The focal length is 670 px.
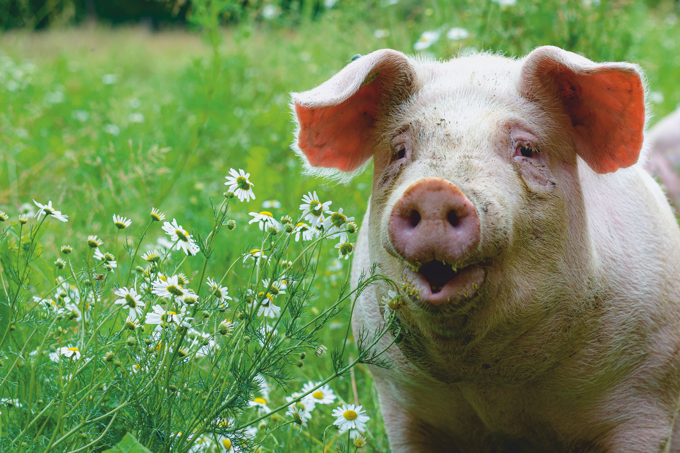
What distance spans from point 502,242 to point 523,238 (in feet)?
0.55

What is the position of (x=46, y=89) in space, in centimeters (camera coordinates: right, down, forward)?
(-368, -172, 839)

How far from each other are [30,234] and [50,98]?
626cm

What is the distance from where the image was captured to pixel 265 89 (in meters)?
7.32

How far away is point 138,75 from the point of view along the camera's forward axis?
11891 mm

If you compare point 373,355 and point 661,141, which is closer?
point 373,355

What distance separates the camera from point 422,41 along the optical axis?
15.5 ft

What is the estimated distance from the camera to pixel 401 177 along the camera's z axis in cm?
220

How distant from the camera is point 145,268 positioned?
2998mm

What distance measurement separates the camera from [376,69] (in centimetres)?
239

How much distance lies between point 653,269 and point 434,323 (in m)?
1.05

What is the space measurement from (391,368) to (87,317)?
3.65ft

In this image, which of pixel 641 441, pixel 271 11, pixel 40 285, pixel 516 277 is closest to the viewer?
pixel 516 277

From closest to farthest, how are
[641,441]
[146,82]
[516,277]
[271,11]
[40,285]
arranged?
[516,277] < [641,441] < [40,285] < [271,11] < [146,82]

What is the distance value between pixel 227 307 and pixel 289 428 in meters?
1.09

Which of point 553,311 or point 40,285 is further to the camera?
point 40,285

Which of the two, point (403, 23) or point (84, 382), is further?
point (403, 23)

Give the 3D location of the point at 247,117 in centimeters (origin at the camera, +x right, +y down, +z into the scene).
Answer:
(-84, -99, 609)

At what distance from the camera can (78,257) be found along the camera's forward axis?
369cm

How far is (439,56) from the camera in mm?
4867

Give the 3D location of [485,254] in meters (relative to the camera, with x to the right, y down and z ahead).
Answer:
(0.41, 0.08, 1.86)

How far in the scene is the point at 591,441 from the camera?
2.49m

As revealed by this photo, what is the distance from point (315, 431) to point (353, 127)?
1.35 meters
